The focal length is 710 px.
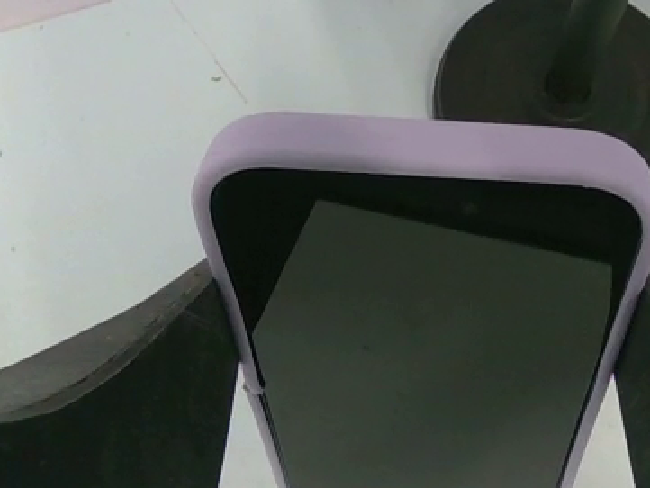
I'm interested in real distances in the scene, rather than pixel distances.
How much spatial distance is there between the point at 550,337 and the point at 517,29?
0.212 m

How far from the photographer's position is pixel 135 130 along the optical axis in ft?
1.090

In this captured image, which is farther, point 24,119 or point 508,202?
point 24,119

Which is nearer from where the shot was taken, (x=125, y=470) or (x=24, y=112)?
(x=125, y=470)

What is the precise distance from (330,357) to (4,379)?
64mm

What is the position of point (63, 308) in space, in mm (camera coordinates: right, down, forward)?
(-107, 26, 315)

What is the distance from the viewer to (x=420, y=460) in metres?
0.171

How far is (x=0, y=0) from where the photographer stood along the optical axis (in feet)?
1.090

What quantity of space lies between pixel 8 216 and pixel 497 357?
10.29 inches

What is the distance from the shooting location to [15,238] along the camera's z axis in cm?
32.7

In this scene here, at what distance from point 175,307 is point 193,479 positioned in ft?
0.090

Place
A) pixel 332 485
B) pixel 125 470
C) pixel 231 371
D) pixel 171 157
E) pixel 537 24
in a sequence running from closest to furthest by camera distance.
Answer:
pixel 125 470
pixel 231 371
pixel 332 485
pixel 537 24
pixel 171 157

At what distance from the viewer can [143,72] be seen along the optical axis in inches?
13.36

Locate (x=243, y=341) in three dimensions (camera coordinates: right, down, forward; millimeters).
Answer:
(-15, 19, 143)

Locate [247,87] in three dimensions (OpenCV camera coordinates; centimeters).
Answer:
(-3.5, -7.3, 33.0)

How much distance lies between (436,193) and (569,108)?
20.7 centimetres

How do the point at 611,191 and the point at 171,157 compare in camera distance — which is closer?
the point at 611,191

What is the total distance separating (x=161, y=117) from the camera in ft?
1.090

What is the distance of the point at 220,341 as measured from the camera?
0.131m

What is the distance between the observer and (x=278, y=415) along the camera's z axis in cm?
16.4

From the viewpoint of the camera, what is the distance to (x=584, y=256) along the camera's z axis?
4.34 inches

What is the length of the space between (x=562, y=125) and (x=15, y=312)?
243 millimetres

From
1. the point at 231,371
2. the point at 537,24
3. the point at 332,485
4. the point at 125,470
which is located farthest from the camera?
the point at 537,24
